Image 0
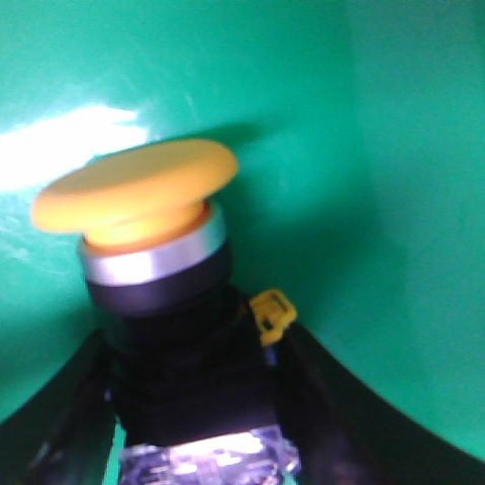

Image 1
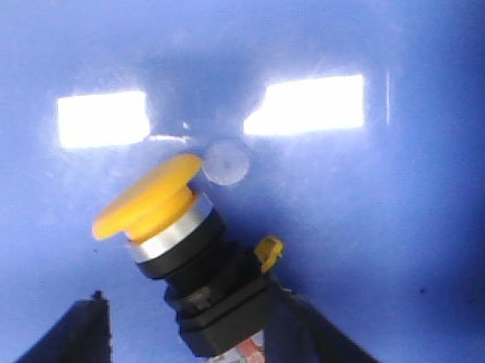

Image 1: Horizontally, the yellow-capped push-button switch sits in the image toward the left.
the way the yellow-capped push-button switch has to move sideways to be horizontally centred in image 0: right.
